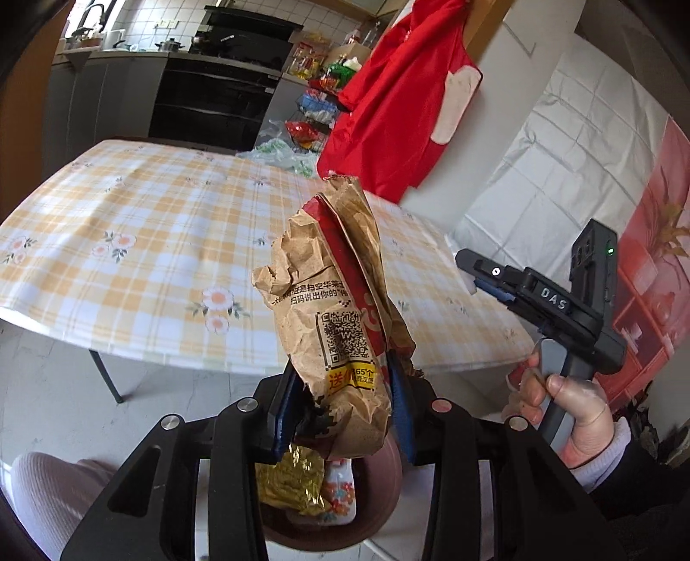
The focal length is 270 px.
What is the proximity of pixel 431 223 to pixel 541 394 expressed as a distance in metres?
0.843

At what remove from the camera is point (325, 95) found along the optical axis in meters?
1.235

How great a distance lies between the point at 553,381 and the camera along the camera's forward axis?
0.503 feet

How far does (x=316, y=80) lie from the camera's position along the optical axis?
3.807 ft

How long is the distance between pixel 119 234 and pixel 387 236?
1.839 feet

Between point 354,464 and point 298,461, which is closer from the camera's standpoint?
point 298,461

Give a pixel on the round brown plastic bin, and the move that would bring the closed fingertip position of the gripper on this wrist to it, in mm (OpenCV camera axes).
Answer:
(380, 496), offset (57, 287, 179)

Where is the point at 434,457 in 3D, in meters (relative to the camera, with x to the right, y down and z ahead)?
(0.025, 0.047, 0.059)

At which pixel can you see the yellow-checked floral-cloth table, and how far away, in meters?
(130, 242), 0.273 meters

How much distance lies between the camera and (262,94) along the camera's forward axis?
1.503 metres

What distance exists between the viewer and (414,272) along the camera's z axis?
560 millimetres

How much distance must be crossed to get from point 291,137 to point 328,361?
1590mm

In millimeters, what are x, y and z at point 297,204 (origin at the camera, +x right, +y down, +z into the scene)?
(-99, -177, 550)

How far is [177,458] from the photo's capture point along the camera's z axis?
0.048 meters

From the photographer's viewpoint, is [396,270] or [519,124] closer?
[396,270]

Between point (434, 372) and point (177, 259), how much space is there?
400 mm

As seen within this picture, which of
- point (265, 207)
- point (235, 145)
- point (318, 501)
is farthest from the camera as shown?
point (235, 145)

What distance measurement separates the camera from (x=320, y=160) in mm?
1003

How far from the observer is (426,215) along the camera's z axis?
0.925m
